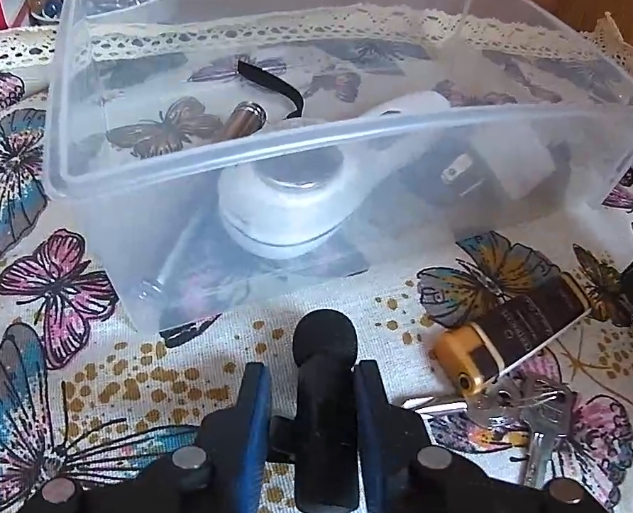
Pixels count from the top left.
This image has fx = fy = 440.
Please tell me the depth of the spot at pixel (28, 244) as seen from the camera. (in centimeters) Reply in plain English.
Looks like 14.5 cm.

How far from the camera would you say the spot at pixel (494, 495) is? (in centimeters) Reply in plain English.
About 6.2 cm from the camera.

Is the spot at pixel (241, 299) nearer to the camera than the spot at pixel (523, 203), or the other way round? Reply in plain English.
That would be the spot at pixel (241, 299).

